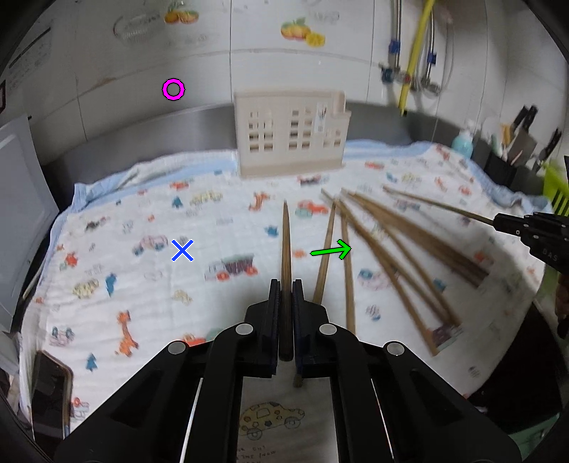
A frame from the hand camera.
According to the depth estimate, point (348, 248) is 241 millimetres from the camera.
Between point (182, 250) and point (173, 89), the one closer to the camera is point (182, 250).
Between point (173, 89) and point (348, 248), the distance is 412 millimetres.
